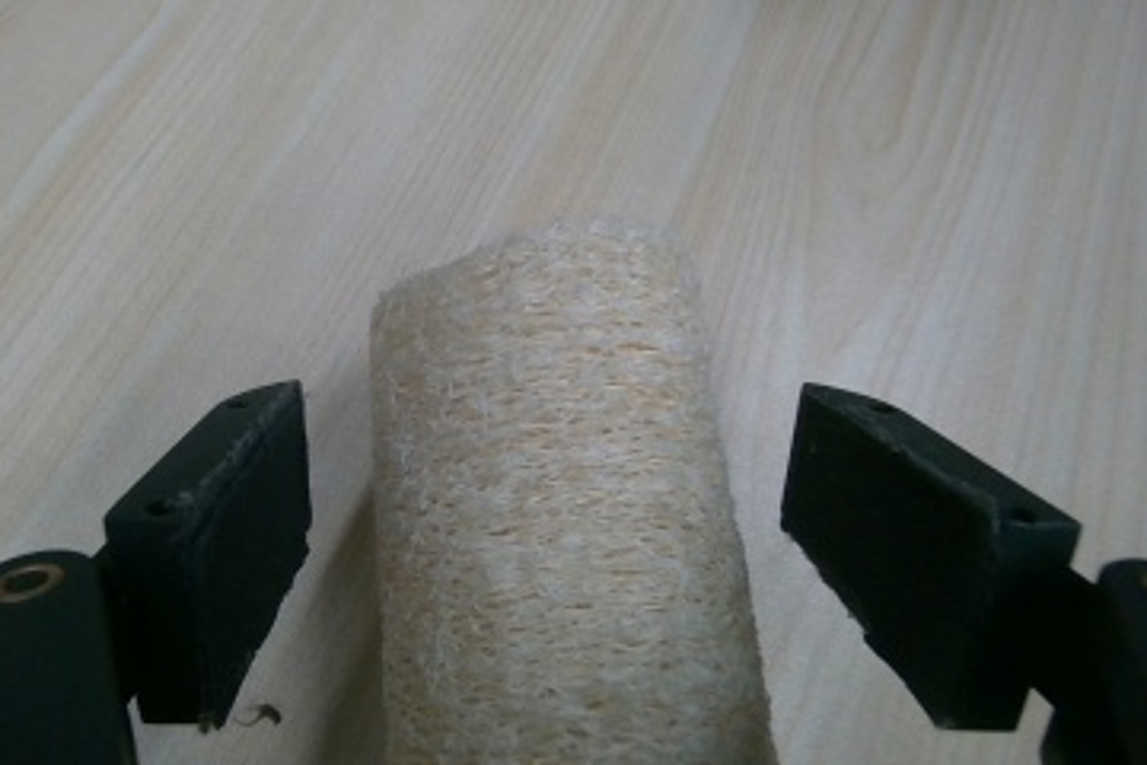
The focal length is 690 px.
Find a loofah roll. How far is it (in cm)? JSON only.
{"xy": [568, 616], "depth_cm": 7.2}
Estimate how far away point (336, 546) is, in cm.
11.9
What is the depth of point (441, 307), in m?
0.085
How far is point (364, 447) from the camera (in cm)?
12.4
